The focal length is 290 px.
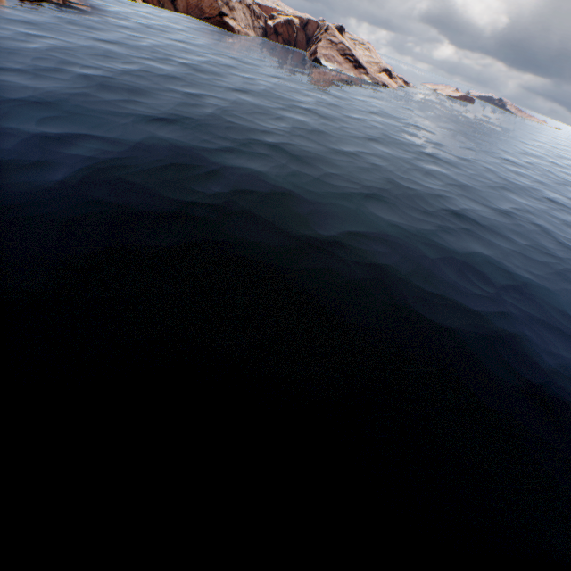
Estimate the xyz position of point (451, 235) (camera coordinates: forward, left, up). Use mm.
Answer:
(24734, -14416, 4367)

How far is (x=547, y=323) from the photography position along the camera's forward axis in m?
18.8

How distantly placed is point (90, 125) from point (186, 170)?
8577 millimetres

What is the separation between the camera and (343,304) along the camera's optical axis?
14852 mm

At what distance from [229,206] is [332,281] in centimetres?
837

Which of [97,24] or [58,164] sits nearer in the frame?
[58,164]

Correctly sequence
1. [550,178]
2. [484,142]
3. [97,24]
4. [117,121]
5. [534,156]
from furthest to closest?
[534,156] → [484,142] → [550,178] → [97,24] → [117,121]

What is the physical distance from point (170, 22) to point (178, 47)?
30.8 meters

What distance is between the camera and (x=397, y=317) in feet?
50.0

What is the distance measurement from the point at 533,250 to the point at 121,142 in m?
37.0

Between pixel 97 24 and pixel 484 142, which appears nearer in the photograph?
pixel 97 24

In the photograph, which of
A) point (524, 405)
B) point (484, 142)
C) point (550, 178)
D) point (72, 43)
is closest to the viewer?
point (524, 405)

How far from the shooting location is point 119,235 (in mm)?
14109

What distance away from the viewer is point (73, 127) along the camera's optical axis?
20.6 m

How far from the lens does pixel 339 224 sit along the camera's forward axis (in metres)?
20.8

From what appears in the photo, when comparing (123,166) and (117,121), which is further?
(117,121)

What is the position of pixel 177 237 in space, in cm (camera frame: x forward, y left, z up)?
(1505, 567, 252)

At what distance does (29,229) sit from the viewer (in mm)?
12883

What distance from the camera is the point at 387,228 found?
73.1ft

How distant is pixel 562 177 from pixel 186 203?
81158 millimetres

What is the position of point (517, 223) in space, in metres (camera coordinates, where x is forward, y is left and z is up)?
(31.64, -25.76, 6.87)

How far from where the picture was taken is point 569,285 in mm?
23766

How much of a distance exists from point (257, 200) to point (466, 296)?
15297 millimetres
